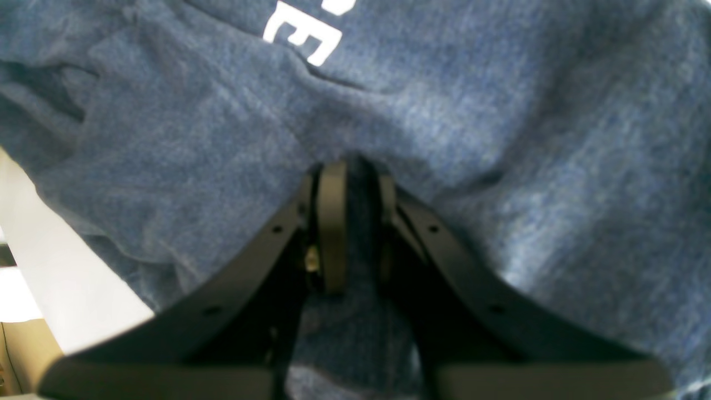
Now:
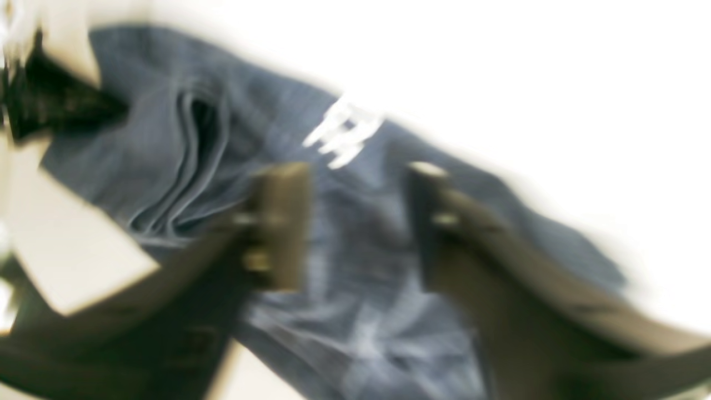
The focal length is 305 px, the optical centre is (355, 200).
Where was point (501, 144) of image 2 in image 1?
out of view
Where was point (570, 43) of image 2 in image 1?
out of view
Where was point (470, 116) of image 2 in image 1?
out of view
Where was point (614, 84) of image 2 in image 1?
out of view
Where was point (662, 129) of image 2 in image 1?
out of view
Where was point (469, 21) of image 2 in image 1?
out of view
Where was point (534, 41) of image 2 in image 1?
out of view
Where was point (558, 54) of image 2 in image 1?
out of view
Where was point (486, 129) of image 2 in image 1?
out of view
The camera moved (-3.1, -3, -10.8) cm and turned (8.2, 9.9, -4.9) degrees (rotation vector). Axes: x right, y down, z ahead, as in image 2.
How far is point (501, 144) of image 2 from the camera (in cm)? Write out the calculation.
Match in image 1: out of view, so can't triangulate
Depth by eye ≈ 21.1 cm
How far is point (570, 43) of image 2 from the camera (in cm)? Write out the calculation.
Match in image 1: out of view, so can't triangulate
Depth by eye ≈ 21.0 cm
